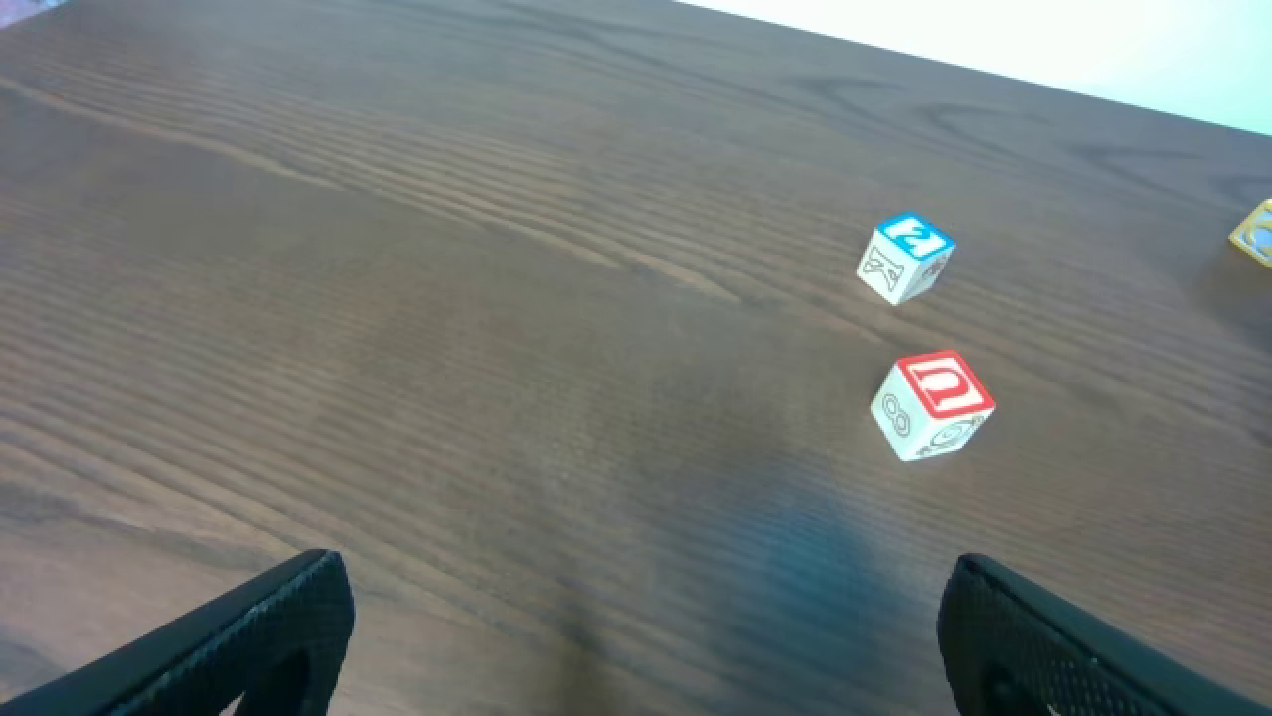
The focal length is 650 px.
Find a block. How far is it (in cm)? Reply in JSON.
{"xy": [935, 404], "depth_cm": 24.5}
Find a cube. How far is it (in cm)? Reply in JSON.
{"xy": [911, 247], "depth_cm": 30.7}
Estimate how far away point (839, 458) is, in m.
0.261
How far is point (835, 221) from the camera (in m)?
0.366
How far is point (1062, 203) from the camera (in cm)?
40.2
